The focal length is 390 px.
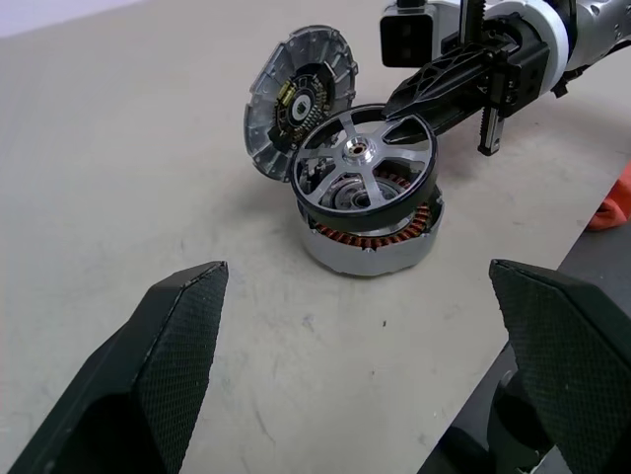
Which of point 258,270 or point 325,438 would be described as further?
point 258,270

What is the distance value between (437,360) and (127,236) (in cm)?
21.6

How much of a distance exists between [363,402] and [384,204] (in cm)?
9.7

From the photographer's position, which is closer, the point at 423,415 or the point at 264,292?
the point at 423,415

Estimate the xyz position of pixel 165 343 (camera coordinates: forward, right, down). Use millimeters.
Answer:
(66, -25, 17)

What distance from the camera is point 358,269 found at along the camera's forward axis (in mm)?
224

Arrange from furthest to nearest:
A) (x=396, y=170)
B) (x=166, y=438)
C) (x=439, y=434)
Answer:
(x=396, y=170) > (x=439, y=434) > (x=166, y=438)

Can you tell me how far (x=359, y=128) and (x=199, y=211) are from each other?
5.15 inches

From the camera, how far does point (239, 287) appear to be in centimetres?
23.7

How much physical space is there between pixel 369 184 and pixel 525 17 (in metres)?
0.140

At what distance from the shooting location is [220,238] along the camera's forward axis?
0.265m

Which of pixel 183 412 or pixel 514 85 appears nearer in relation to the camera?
pixel 183 412

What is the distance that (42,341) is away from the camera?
0.217 m

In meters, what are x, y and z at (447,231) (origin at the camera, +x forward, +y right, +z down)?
(0.257, 0.087, -0.007)

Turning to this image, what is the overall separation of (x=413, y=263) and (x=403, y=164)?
0.059m

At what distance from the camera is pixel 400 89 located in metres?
0.223

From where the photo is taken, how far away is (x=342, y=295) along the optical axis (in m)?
0.228

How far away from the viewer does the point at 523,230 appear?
0.254m

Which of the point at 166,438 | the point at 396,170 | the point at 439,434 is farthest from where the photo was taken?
the point at 396,170

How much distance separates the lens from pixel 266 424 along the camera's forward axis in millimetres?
181

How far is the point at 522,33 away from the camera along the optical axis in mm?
221

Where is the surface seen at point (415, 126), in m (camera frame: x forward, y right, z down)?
(0.211, 0.055, -0.063)

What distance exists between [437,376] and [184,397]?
0.150 m
